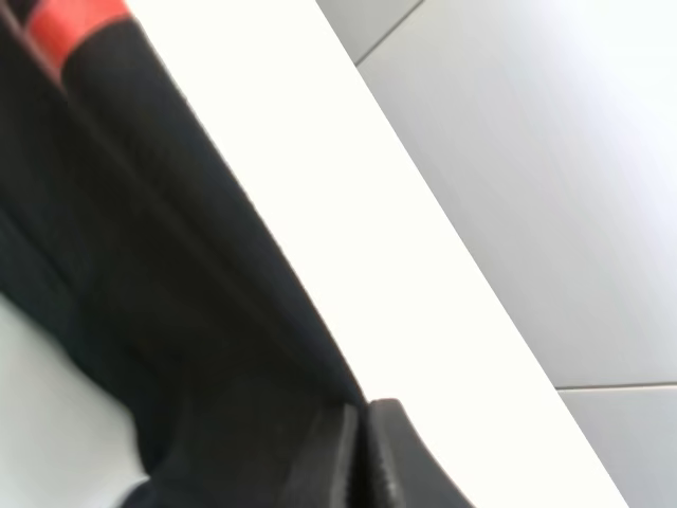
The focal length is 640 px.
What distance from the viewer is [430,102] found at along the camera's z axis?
0.527 meters

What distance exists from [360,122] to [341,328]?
0.511ft

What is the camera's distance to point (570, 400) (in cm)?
60.9

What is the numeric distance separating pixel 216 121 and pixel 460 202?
23.8cm

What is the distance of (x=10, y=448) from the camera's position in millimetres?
349

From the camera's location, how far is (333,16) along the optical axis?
540mm

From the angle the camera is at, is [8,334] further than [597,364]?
No

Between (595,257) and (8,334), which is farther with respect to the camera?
(595,257)

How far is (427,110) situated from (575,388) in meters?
0.290

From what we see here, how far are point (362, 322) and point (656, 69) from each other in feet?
0.810

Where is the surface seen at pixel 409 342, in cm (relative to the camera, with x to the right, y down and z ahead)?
(5.1, 6.5, 48.2)

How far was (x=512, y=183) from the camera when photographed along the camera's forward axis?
517 mm

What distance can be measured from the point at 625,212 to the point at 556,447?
208mm

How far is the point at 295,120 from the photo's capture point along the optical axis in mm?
462

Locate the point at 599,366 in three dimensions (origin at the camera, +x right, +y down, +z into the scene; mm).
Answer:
(226, 97, 568)

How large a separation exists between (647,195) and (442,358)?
7.26 inches

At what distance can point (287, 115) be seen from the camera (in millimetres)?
459

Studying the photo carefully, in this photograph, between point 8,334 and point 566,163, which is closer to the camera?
point 8,334

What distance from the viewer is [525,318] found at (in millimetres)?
594

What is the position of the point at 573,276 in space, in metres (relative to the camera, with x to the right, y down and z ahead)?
(0.190, 0.017, 0.529)

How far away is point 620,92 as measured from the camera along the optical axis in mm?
410
